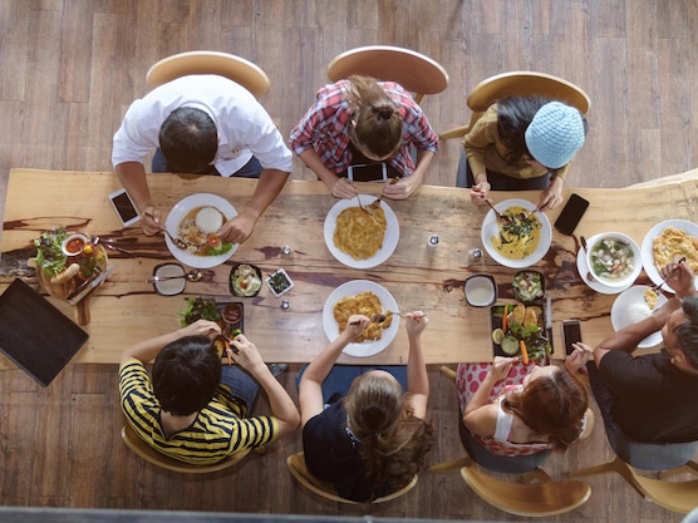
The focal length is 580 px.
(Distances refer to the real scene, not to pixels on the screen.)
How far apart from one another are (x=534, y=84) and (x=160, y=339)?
1830 millimetres

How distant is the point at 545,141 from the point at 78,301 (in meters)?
1.84

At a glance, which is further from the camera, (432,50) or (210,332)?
(432,50)

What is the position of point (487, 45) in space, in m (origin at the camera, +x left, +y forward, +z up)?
(-0.86, 3.66, 1.35)

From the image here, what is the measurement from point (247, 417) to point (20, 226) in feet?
4.00

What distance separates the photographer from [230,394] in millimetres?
2467

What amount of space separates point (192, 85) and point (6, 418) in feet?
6.97

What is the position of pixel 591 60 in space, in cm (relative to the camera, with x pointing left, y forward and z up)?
(-152, 369, 126)

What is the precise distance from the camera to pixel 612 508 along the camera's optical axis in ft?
10.6

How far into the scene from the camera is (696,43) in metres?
3.75

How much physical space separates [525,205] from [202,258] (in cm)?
132

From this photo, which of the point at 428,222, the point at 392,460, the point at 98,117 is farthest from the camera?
the point at 98,117

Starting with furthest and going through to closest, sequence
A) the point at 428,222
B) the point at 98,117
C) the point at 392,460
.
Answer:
the point at 98,117 → the point at 428,222 → the point at 392,460

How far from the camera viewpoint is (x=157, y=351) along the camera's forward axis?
7.16 feet

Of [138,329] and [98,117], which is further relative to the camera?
[98,117]

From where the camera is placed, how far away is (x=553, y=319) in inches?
91.9

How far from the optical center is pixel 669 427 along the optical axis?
236 cm

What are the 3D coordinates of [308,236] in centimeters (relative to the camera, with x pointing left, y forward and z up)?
(16, 232, 10)

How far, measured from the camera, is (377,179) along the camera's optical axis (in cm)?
263

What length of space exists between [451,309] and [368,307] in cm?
33

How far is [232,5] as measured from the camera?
3.56 meters

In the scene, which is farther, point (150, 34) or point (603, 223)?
point (150, 34)

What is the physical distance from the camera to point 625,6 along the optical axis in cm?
376
